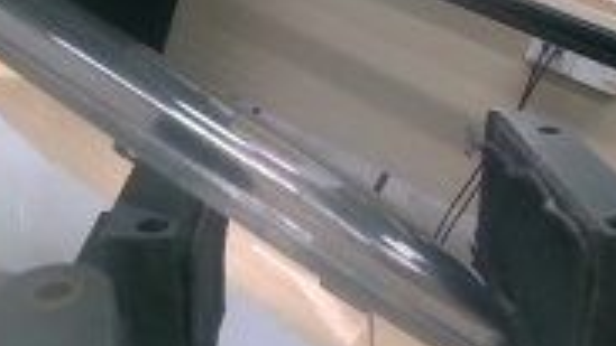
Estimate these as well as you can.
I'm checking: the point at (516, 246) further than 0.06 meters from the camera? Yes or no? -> yes
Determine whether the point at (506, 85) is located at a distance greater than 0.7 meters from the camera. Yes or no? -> yes
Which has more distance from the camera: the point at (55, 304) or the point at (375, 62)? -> the point at (375, 62)
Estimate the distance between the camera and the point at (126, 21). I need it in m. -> approximately 1.39 meters
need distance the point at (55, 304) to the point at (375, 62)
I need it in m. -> approximately 1.46 meters
